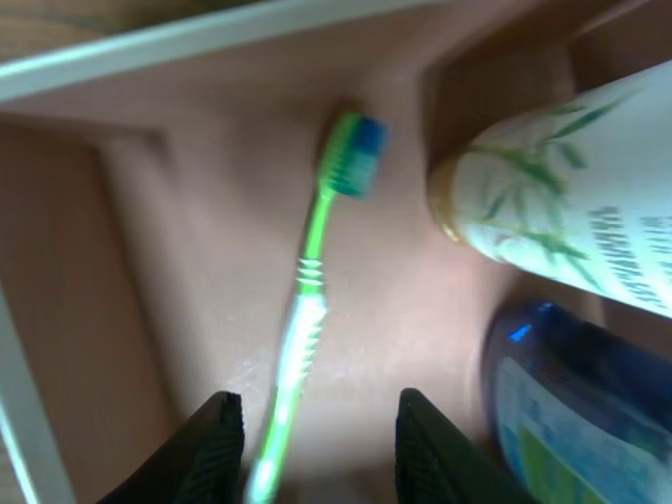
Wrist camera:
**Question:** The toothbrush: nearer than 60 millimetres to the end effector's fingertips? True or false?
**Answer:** false

